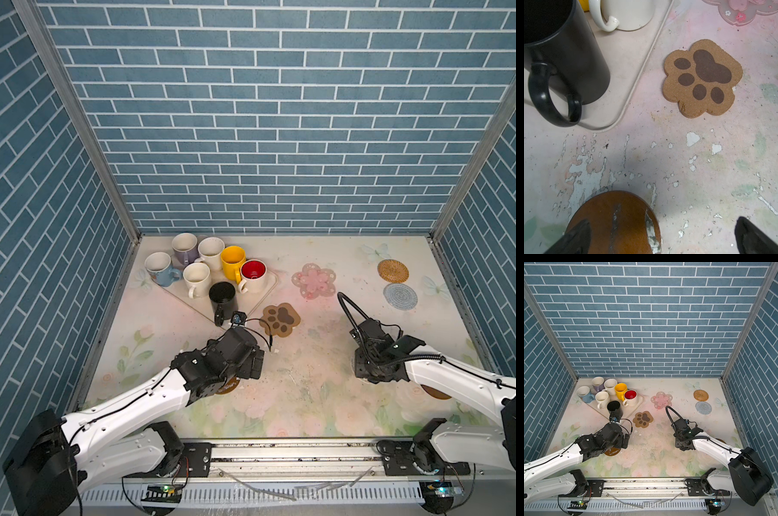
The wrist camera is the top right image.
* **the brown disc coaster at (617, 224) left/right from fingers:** left by 0.053 m
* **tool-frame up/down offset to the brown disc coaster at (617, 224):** down by 0.075 m
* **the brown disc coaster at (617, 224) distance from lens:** 0.170 m
